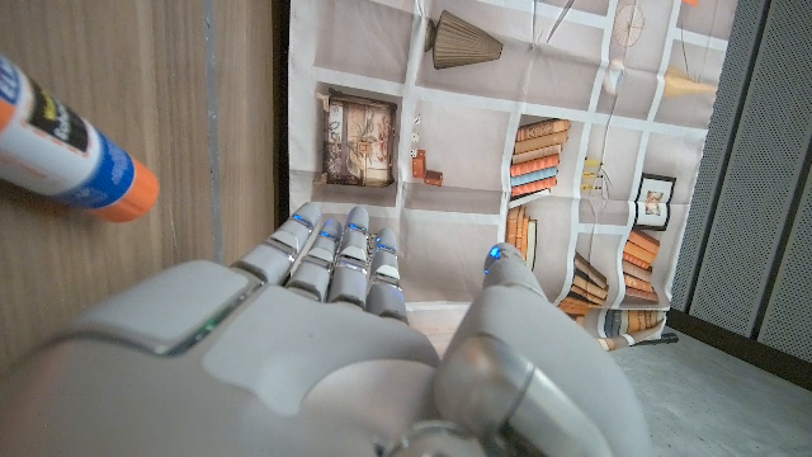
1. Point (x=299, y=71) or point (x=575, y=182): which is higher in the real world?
point (x=575, y=182)
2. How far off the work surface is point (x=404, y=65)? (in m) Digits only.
0.197
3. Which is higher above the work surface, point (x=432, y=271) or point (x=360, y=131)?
point (x=432, y=271)
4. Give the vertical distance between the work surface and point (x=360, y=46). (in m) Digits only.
0.125
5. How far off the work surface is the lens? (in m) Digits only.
0.108
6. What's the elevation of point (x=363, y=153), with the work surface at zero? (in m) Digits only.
0.139
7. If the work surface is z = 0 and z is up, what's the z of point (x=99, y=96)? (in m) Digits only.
0.000
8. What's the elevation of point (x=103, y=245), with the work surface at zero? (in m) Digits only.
0.000
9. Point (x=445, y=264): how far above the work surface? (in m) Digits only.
0.306
